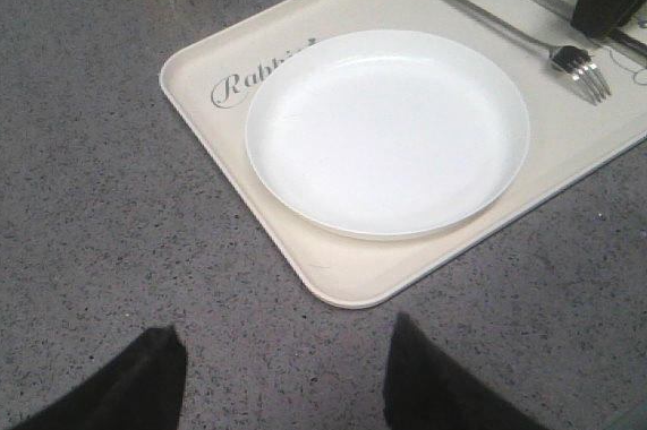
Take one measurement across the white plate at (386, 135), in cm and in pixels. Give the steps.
Real span ≈ 18.2 cm
Opposite edges: (246, 134), (528, 134)
Span in the image = 528 - 246 = 282 px
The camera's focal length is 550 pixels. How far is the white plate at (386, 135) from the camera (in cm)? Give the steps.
Depth = focal length * real span / span in the image = 550 * 18.2 / 282 = 35.5 cm
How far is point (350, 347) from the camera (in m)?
0.306
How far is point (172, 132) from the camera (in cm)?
41.2
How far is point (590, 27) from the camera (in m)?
0.400
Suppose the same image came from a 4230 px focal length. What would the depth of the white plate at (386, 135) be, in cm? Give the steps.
Depth = focal length * real span / span in the image = 4230 * 18.2 / 282 = 273.0 cm
